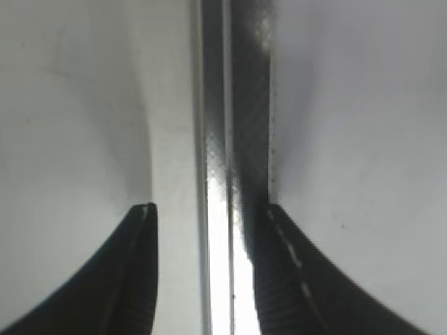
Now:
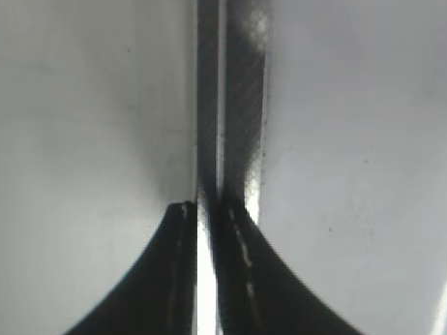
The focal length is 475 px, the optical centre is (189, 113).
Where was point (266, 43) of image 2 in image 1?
[270, 40]
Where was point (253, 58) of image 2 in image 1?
[258, 57]
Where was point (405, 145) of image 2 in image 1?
[414, 140]
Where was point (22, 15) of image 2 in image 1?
[35, 19]
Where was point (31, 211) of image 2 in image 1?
[46, 210]
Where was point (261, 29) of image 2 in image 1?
[265, 27]
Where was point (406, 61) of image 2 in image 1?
[412, 56]
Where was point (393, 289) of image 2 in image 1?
[406, 284]
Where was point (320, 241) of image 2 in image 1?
[331, 237]
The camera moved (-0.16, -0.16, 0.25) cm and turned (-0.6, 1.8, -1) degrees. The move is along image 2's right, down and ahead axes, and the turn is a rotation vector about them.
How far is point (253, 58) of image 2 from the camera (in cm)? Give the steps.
In image 1: (258, 57)
Lens distortion: small
Corrected for the turn = (258, 57) rotated by (0.6, -1.8, 1) degrees = (244, 53)
Disparity in x = 244 − 253 = -9 px, too small to triangulate
Depth by eye ≈ 10.8 cm
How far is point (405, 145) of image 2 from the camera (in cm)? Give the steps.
In image 1: (414, 140)
Lens distortion: small
Corrected for the turn = (414, 140) rotated by (0.6, -1.8, 1) degrees = (395, 138)
Disparity in x = 395 − 405 = -10 px
Pixels from centre = 395 − 189 = 206 px
Depth = (focal length × move right − pixels from centre × move ahead) / disparity = (475 × (-0.16) − 206 × 0.25) / (-10) = (-76 − 51.5) / (-10) = -127.5 / (-10) = 12.8 cm
